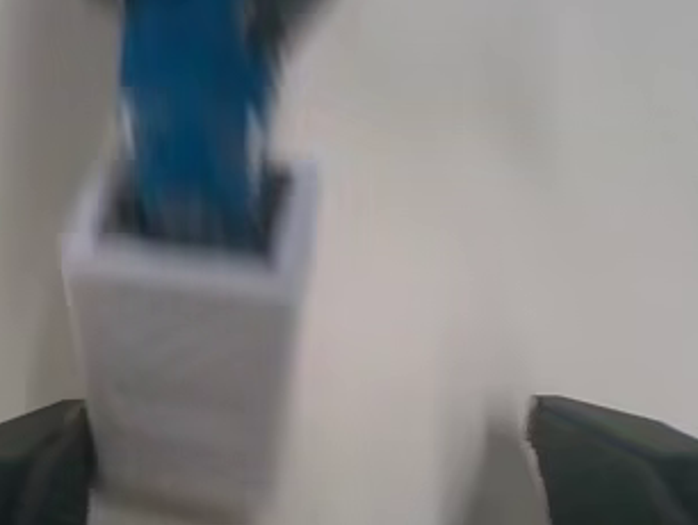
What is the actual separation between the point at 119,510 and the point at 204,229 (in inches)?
1.49

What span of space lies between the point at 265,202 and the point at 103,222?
14 mm

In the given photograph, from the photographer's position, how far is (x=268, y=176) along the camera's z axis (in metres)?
0.081

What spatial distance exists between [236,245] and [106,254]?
1.1cm

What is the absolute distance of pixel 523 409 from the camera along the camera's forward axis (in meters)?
0.110

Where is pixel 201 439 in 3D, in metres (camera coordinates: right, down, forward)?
(-0.014, 0.017, 0.087)

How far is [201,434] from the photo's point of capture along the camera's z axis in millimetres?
87

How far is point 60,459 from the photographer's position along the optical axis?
0.265 ft

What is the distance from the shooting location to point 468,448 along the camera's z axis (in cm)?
10.7

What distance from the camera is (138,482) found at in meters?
0.094

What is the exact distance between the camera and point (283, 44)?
0.077 metres

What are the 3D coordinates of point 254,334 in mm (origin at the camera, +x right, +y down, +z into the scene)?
(-8, 6, 78)

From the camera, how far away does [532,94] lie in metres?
0.132

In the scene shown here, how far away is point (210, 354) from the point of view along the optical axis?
79 mm

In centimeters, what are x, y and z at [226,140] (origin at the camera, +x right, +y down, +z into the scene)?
(-1.0, -1.0, 7.6)
